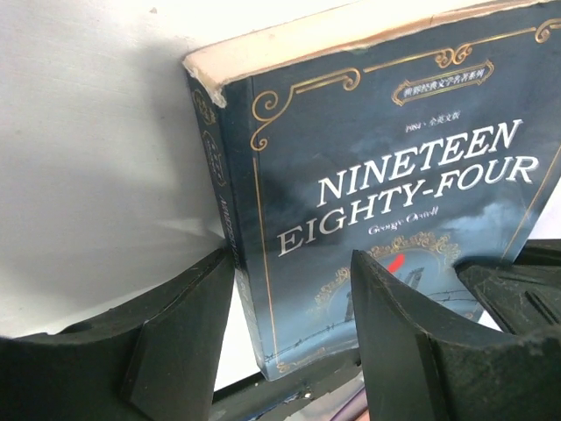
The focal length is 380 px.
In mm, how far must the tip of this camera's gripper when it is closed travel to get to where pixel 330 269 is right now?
22

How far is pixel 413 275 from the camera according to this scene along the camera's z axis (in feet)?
0.623

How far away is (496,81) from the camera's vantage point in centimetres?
11.6

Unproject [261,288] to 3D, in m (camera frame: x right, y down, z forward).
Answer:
(-0.007, 0.031, 0.150)

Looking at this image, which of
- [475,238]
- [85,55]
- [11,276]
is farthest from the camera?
[475,238]

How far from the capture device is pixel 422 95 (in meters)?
0.111

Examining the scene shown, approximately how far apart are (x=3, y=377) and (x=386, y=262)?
15.4cm

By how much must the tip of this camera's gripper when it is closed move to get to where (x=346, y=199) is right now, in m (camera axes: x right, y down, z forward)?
(0.018, -0.022, -0.017)

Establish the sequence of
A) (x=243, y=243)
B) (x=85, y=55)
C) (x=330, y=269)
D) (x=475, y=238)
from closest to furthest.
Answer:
(x=85, y=55), (x=243, y=243), (x=330, y=269), (x=475, y=238)

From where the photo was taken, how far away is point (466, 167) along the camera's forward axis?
0.468 feet

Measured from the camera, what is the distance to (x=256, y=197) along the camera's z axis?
11.5cm

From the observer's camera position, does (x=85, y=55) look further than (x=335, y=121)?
No

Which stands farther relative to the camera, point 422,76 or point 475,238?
point 475,238

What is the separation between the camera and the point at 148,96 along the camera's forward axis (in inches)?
3.66

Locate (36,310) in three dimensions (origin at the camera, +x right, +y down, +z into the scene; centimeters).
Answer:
(-7.2, 2.9, 11.6)

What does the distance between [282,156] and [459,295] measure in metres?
0.166

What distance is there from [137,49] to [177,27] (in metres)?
0.010

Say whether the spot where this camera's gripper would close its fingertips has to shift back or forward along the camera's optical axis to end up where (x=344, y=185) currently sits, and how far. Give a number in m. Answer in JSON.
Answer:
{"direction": "back", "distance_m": 0.022}

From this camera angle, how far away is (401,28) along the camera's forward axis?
0.097 meters

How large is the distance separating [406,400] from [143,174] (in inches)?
3.33

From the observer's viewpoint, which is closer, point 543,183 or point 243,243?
point 243,243

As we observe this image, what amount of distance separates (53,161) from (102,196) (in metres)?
0.016

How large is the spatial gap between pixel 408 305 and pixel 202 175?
0.071 meters

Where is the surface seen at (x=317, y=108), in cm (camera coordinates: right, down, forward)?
(1.0, -2.7, 10.1)

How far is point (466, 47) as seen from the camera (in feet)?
0.339

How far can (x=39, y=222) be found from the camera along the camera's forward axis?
0.098 m

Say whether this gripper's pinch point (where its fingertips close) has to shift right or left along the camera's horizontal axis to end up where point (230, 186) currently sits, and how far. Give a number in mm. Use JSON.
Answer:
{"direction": "left", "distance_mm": 19}
